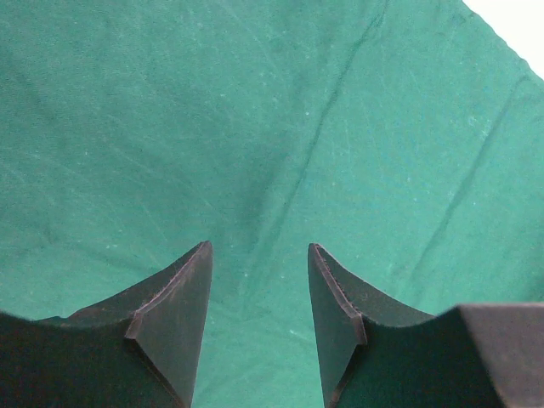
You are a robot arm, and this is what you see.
[request] how far away is the surface at [409, 300] from the camera in this shot
Round it. Say it as you would aloud.
[reply] thirty centimetres
[request] The surface at [237, 144] vs the surface at [508, 104]: is the first one nearer the camera?
[reply] yes
[request] So how far away from us is the surface at [199, 15] in this picture? Round it. Say it as you would aloud.
[reply] twenty centimetres
[request] How far do you reckon the surface at [433, 250] is from the surface at [409, 300]? Round it. Say it as you would aloud.
[reply] five centimetres
[request] Compute the depth of the surface at [249, 151] in camera coordinates. Round it. Say it as you would aloud.
[reply] twenty-three centimetres
[request] 55 centimetres: is the surface at [433, 250] farther than that from the camera?
[reply] no
[request] Range to the surface at [86, 13]? Round it. Say it as you would aloud.
[reply] nineteen centimetres
[request] How far is it from the surface at [86, 13] over to the surface at [237, 144]? Round it. Say it as you would aloud.
[reply] eleven centimetres
